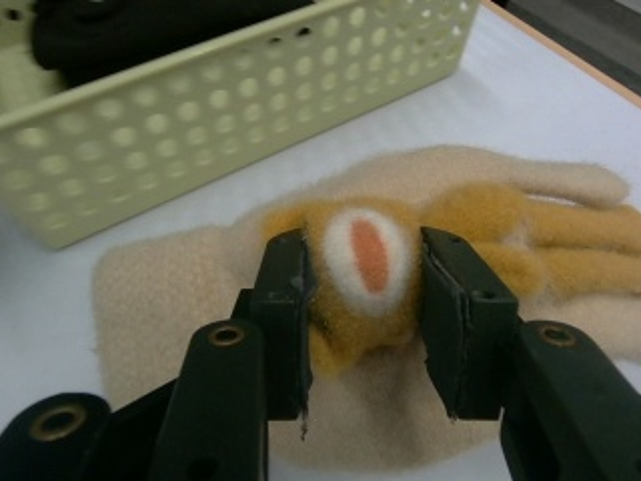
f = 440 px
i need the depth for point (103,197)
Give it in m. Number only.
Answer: 0.203
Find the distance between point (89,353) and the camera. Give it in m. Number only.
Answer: 0.193
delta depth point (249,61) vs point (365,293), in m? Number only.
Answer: 0.085
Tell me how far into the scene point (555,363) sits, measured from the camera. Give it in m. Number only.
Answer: 0.065
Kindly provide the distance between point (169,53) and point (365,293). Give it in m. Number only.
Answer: 0.239
